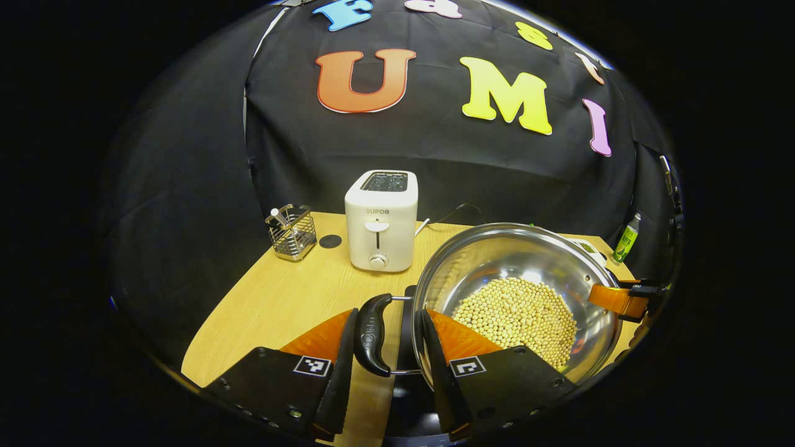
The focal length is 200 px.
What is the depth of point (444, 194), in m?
0.574
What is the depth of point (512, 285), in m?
0.210
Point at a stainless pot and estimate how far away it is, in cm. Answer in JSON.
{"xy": [495, 250], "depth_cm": 21.6}
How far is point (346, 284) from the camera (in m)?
0.316
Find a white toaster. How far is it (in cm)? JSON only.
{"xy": [382, 194], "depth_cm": 30.6}
